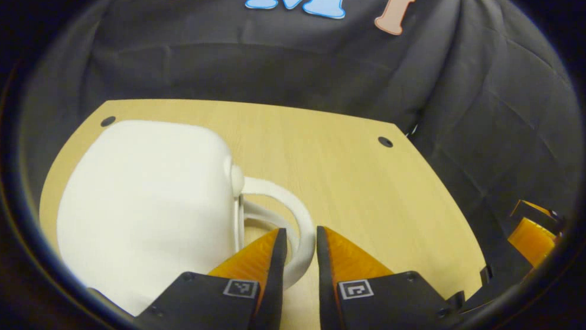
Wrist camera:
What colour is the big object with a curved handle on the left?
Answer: White.
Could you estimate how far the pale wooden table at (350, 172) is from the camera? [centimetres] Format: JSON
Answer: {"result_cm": 44.8}
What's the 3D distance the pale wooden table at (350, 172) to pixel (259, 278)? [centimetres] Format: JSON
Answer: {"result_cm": 39.7}
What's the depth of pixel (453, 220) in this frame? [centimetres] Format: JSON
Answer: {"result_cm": 35.9}
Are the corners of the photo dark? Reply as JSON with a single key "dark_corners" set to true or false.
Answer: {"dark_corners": true}
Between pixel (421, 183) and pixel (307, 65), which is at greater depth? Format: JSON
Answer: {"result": "pixel (307, 65)"}
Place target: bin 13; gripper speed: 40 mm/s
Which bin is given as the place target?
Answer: The place target is bin 13.
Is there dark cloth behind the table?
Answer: Yes, there is.
